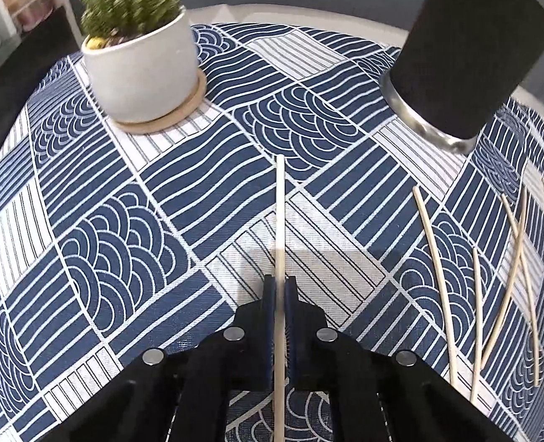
Q: the depth at point (452,81)? Report lengths in m.
A: around 0.136 m
Q: Which of point (308,372) and the pale chopstick at (280,208) is the camera farther from?
A: the pale chopstick at (280,208)
Q: Distance to point (416,94) exceeds distance to point (346,254) by how much? Report lengths in m.
A: around 0.031 m
Q: From where the camera sits, does point (193,138) lie nearer than point (96,58)?
A: nope
Q: Depth of point (321,209) from the viewer? Report lengths in m.
A: around 0.148 m
